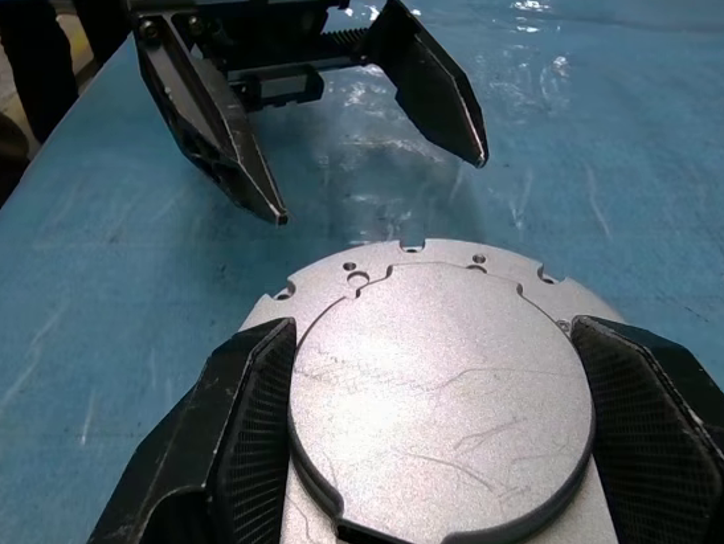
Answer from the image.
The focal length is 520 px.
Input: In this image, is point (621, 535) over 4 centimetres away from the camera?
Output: Yes
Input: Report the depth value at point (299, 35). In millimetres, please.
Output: 194
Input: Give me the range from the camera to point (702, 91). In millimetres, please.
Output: 273
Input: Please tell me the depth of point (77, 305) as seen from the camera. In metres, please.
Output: 0.17
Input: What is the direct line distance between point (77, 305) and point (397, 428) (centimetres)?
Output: 14
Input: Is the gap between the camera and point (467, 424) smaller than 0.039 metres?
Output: No
